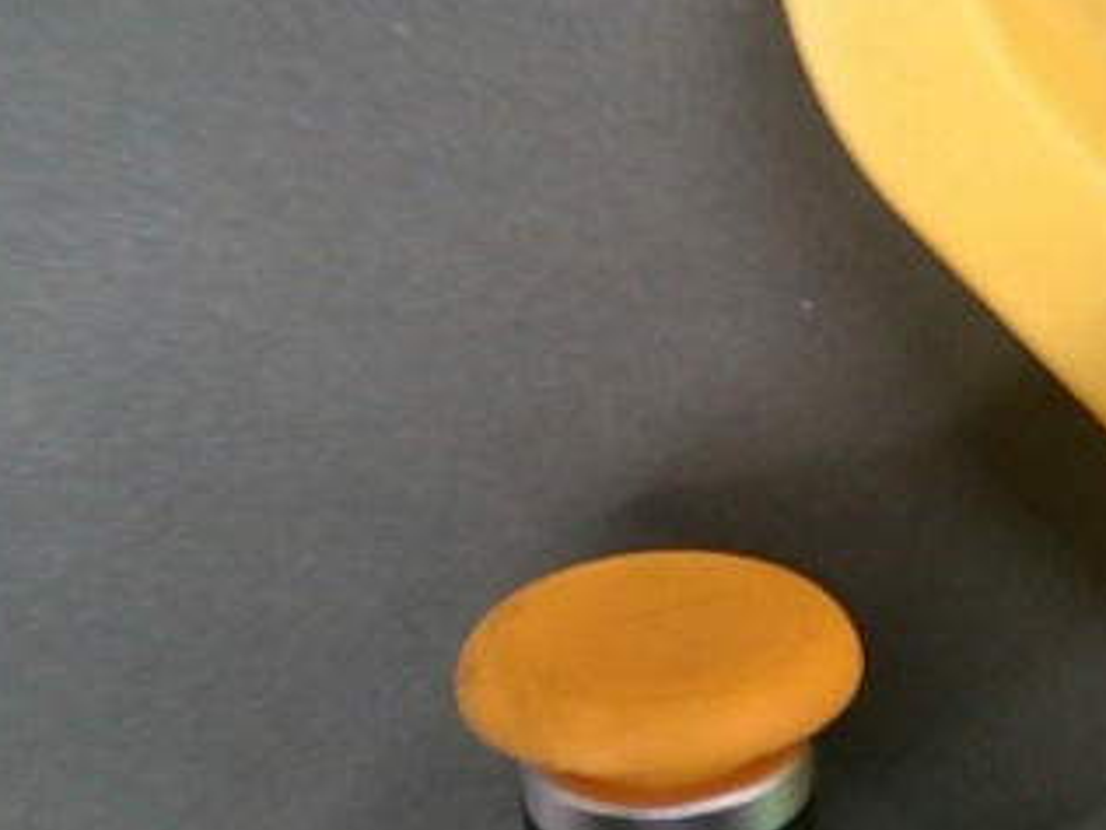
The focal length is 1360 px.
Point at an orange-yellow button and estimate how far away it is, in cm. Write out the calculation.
Pixel: (656, 677)
Edges: (456, 677), (859, 677)
Size in the image = 859 - 456 = 403 px
Actual size: about 3.8 cm
Depth = focal length * actual size / size in the image = 1360 * 3.8 / 403 = 12.8 cm
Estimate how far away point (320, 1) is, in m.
0.131
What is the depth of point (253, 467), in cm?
14.6
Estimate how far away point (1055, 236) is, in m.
0.114
